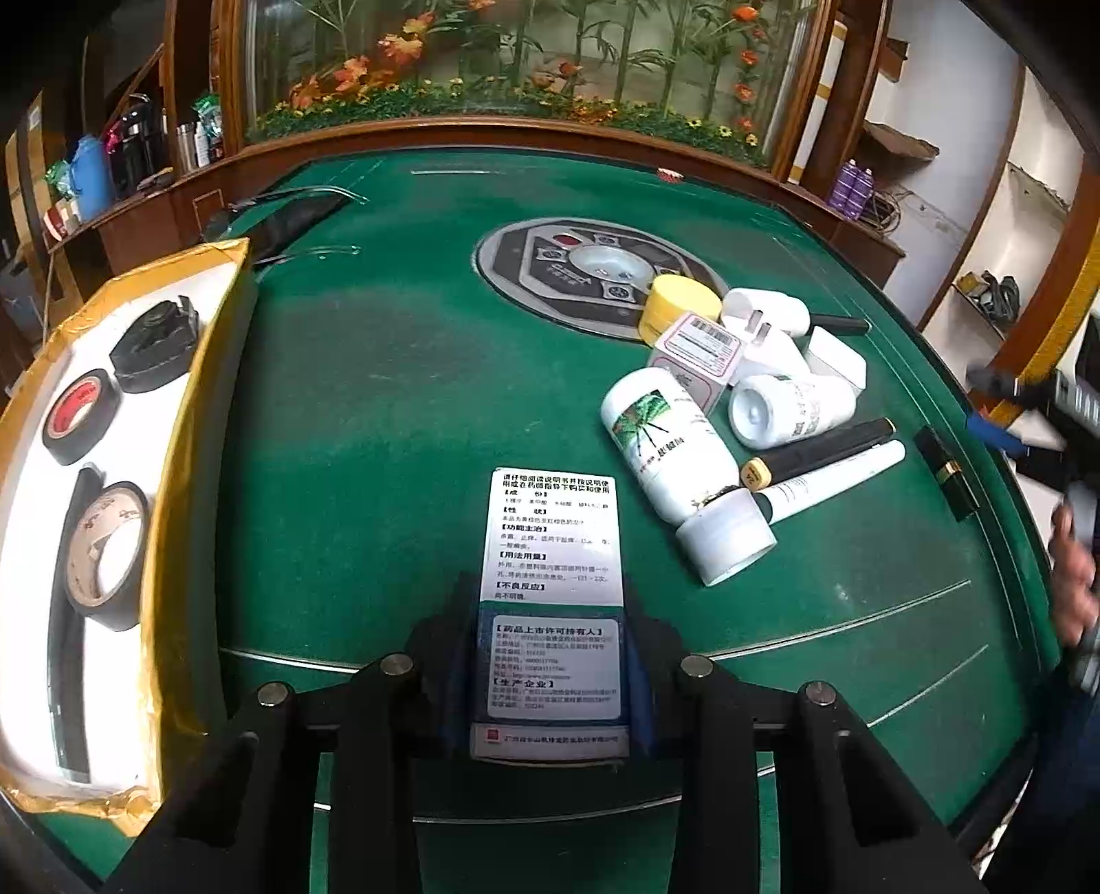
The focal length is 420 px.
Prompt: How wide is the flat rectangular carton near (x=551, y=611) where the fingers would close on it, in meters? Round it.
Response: 0.03

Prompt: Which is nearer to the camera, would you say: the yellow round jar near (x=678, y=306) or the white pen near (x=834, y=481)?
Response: white pen

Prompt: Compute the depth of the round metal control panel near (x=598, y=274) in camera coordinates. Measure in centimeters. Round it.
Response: 26

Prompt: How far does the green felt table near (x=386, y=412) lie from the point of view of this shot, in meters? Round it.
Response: 0.17

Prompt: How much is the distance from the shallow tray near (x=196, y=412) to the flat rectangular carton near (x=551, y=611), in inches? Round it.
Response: 5

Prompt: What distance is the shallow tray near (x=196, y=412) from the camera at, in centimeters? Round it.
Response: 11

